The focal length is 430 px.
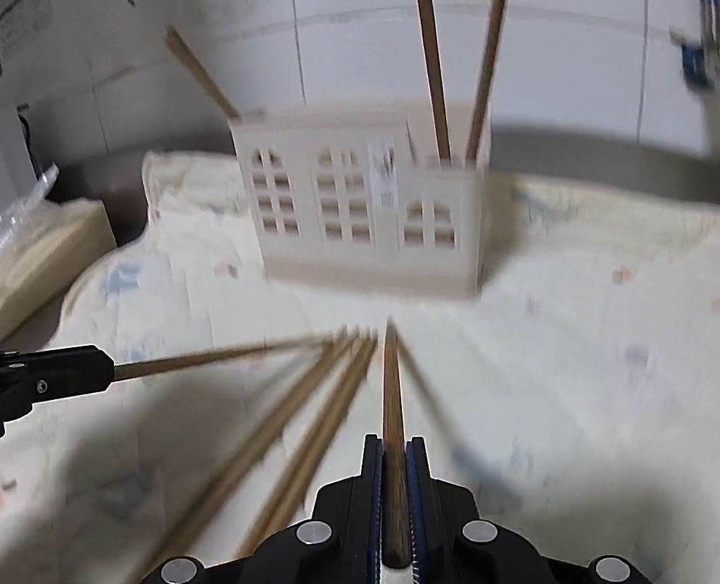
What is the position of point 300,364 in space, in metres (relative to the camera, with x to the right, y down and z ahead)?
(-0.040, 0.048, 0.285)

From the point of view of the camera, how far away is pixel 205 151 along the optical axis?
18.06 inches

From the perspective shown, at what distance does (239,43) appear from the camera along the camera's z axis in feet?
1.324

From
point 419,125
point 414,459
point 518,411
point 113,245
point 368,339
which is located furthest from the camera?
point 113,245

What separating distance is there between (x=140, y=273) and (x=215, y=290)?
4.04 inches

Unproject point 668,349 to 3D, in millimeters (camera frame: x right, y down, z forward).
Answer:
(223, 36, 254)

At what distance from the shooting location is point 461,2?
1.052 feet

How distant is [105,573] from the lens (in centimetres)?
16.1

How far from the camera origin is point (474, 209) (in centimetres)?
28.7

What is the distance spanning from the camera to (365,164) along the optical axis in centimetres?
28.5

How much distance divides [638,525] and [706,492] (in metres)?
0.052

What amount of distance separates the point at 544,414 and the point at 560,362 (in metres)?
0.049

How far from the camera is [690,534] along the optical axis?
0.141 meters

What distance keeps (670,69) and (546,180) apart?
17.2 centimetres

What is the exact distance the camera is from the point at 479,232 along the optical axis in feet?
0.983

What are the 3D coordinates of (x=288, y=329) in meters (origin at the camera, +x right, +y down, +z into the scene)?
(-0.053, 0.028, 0.319)

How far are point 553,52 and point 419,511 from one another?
390 millimetres

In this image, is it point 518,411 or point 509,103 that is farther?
point 509,103

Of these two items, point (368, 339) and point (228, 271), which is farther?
point (228, 271)

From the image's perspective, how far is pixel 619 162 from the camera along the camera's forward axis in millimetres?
329

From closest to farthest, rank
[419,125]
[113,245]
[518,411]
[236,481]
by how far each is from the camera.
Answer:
[236,481]
[518,411]
[419,125]
[113,245]

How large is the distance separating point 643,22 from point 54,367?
0.479 m

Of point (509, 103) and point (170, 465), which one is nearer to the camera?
point (170, 465)
